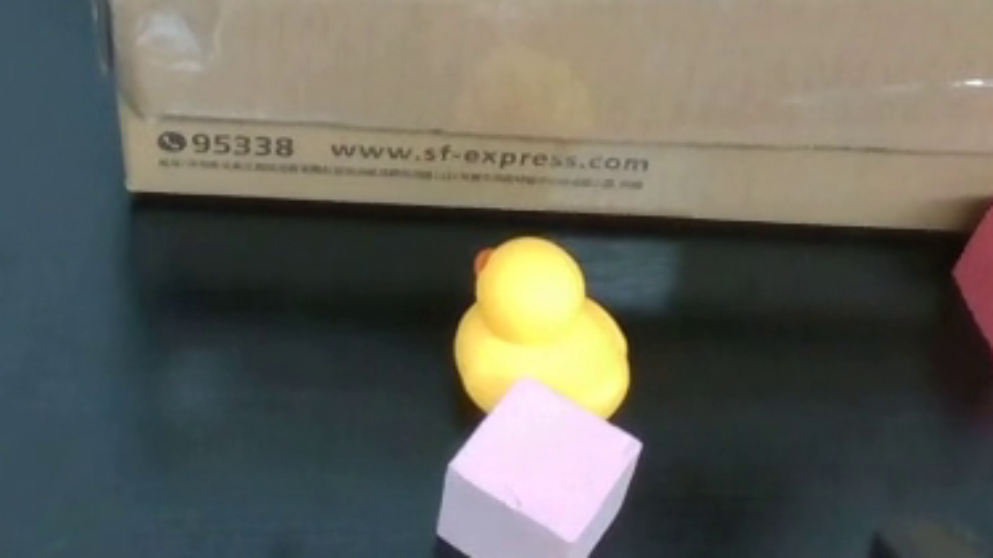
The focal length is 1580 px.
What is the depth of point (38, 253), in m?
0.49
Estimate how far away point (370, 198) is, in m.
0.50
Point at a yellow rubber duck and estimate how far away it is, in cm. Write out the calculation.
Pixel: (538, 330)
Edge pixels: (461, 320), (621, 330)
Apparent size = sqrt((621 - 461)^2 + (330 - 320)^2) = 160 px
True size ≈ 4.5 cm
Depth = focal length * true size / apparent size = 1580 * 4.5 / 160 = 44.4 cm
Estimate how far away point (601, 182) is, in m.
0.49
